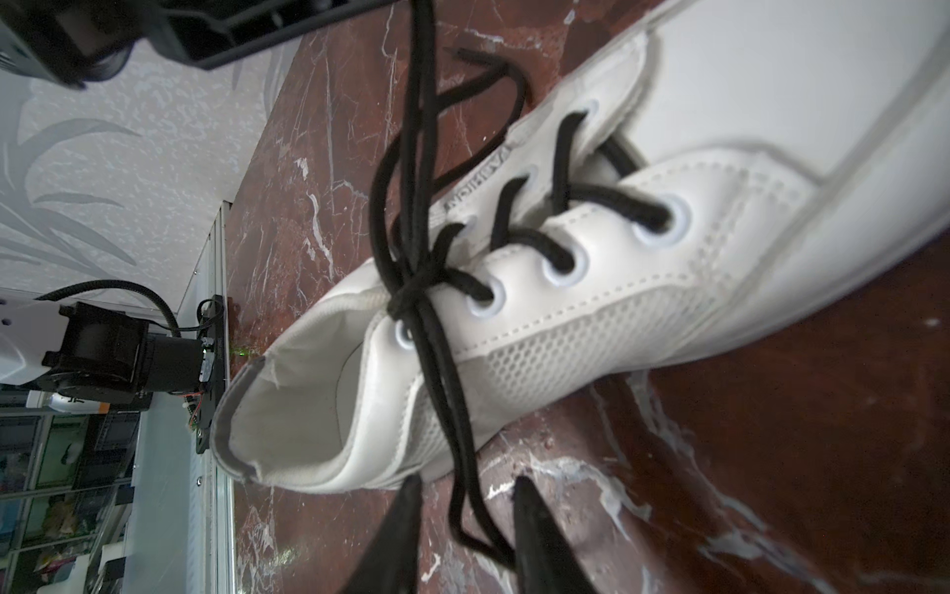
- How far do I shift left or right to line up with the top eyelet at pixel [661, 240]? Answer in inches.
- Something like 1.5 inches to the right.
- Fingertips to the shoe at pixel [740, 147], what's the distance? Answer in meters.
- Around 0.098 meters to the shoe at pixel [740, 147].
